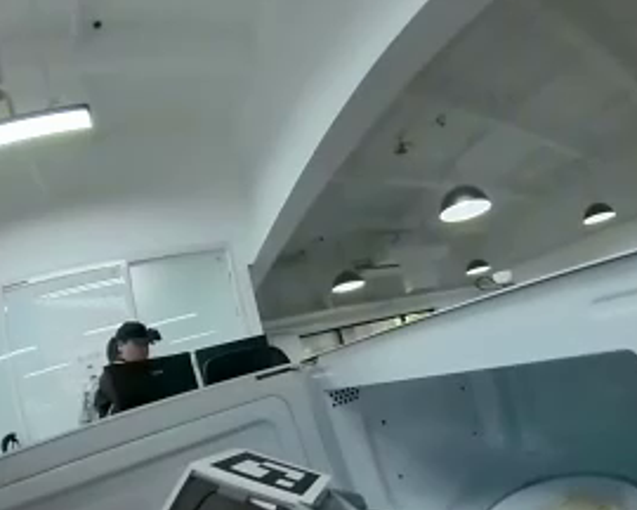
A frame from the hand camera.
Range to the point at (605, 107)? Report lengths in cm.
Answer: It's 314.1 cm away.
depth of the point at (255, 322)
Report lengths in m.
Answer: Around 3.640 m.
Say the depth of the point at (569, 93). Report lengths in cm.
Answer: That's 306.5 cm.
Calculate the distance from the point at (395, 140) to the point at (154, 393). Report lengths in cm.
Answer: Straight line: 324.8 cm.
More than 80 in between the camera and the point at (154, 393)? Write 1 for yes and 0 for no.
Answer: 0
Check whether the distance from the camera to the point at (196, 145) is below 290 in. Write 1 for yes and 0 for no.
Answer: 1
